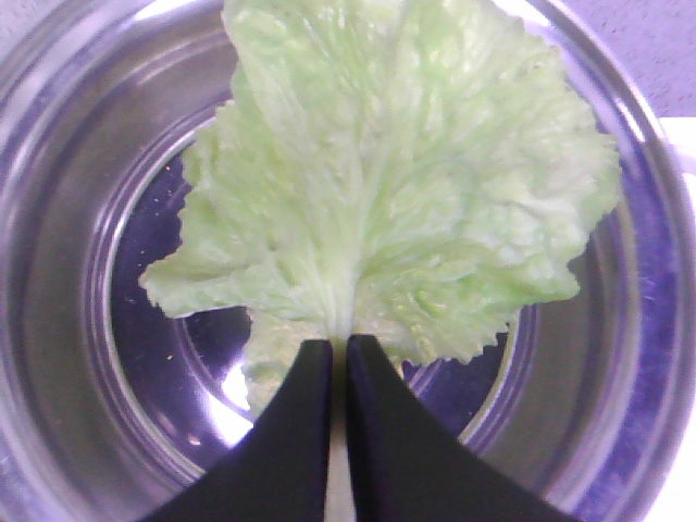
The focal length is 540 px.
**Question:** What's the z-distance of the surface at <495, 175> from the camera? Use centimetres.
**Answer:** 13.6

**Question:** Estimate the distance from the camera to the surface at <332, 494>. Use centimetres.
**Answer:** 13.8

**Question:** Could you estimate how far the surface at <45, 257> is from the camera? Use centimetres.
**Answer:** 18.4

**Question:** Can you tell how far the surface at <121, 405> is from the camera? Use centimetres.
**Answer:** 21.0

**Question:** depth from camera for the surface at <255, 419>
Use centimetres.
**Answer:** 21.9

